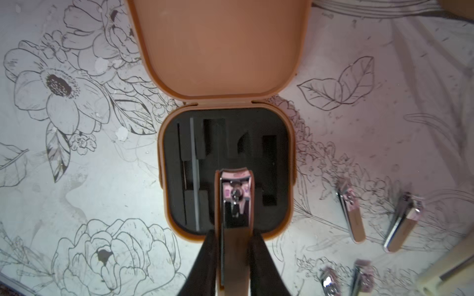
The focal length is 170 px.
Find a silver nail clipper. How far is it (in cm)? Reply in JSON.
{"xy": [407, 215], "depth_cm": 14.4}
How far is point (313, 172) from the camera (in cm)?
15.1
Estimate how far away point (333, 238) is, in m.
0.157
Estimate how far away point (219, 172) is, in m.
0.084
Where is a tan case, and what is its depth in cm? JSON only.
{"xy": [221, 49], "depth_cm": 11.8}
